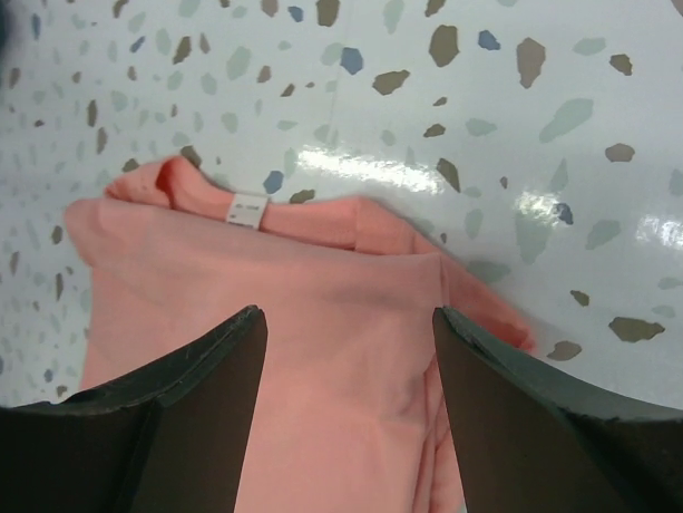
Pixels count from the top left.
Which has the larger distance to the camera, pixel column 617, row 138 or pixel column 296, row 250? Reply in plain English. Pixel column 296, row 250, I'd say.
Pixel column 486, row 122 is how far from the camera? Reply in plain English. Estimated at 7.9 inches.
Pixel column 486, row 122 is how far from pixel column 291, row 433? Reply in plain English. That's roughly 7.6 inches.
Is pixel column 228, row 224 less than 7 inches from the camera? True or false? False.
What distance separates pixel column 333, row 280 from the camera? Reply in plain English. That's 8.4 inches.
